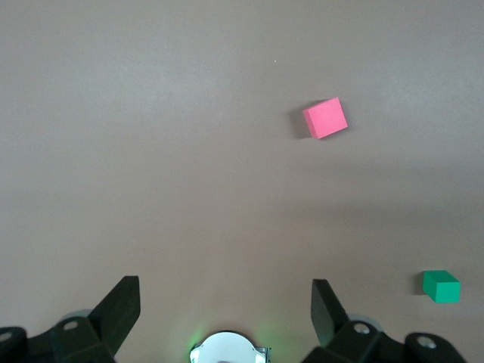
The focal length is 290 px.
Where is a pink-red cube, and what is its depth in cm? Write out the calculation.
Pixel: (325, 116)
Edges: (319, 103), (331, 133)
Apparent span = √((331 − 319)² + (133 − 103)²) = 32 px
Actual span ≈ 6.1 cm
Distance from the camera = focal length × actual span ÷ apparent span = 290 × 6.1 ÷ 32 = 55.3 cm
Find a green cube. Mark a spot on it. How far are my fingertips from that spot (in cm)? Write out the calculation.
Where the fingertips would meet: at (225, 295), depth ≈ 16.4 cm
Green cube: at (441, 285), depth ≈ 62.7 cm
Ahead = object depth − fingertip depth = 62.7 − 16.4 = 46.3 cm
Right of the fingertips ≈ 43.5 cm
Down from the fingertips ≈ 15.5 cm
Distance = √(ahead² + right² + down²) = √(46.3² + 43.5² + 15.5²) = 65.4 cm
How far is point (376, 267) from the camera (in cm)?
67.0
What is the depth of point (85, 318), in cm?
10.9
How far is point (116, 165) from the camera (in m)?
0.642
